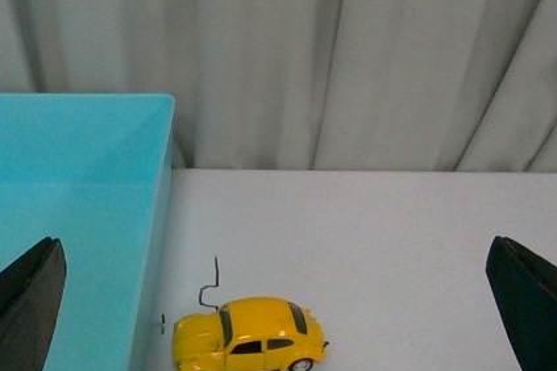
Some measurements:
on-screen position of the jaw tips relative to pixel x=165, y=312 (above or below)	above
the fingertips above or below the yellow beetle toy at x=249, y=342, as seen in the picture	above
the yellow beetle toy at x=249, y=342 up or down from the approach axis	down
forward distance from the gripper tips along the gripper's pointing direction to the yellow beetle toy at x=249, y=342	0.148 m
